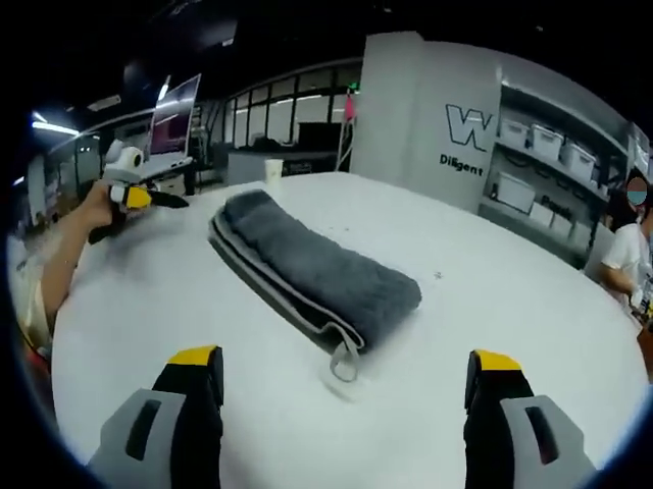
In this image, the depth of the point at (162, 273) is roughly 25.0 cm.
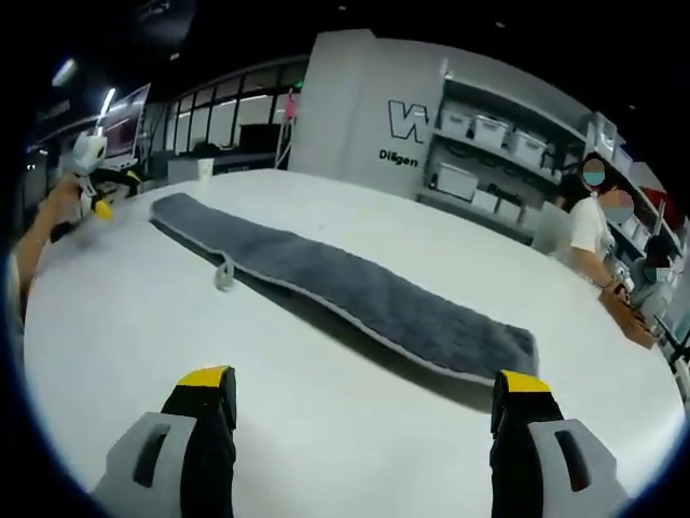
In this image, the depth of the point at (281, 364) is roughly 17.0 cm.
